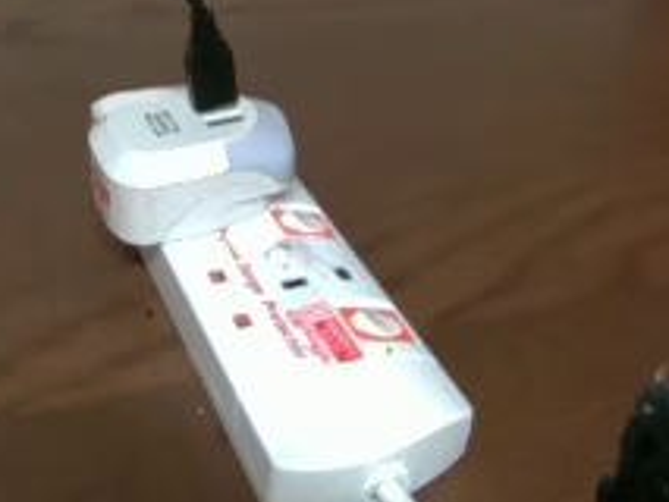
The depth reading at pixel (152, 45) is 51.7 centimetres.
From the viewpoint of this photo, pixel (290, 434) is 29.0 centimetres away.
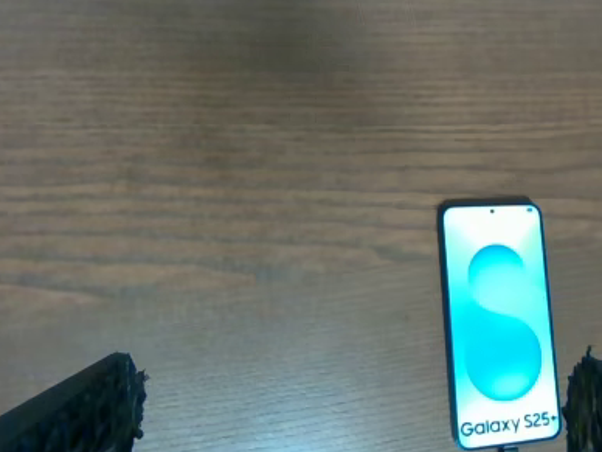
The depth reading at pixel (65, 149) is 31.1 centimetres.
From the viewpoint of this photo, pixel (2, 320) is 29.8 centimetres away.
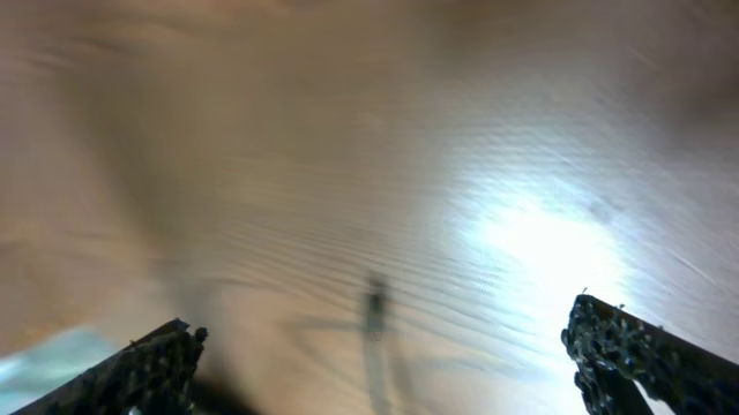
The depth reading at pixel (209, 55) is 21.7 centimetres.
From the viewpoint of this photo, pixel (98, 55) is 28.6 centimetres away.
